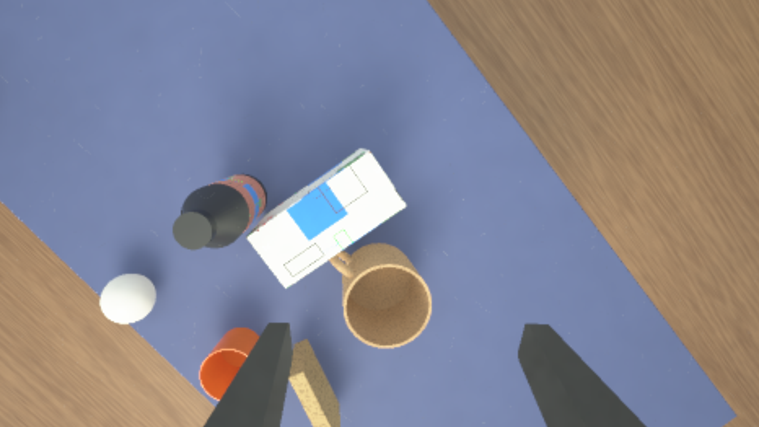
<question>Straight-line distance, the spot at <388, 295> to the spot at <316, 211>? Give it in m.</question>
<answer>~0.190 m</answer>
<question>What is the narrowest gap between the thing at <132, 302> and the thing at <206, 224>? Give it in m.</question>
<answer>~0.117 m</answer>
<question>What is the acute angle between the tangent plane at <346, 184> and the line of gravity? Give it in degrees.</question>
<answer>~90 deg</answer>
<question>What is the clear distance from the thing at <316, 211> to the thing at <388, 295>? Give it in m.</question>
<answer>~0.006 m</answer>
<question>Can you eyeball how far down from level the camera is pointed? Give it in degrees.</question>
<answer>~77 deg</answer>
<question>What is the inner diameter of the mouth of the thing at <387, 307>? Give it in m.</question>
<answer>~0.088 m</answer>
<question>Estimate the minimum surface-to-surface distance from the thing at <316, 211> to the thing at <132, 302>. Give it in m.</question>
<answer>~0.155 m</answer>
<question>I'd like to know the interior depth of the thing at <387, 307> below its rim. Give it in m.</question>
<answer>~0.082 m</answer>
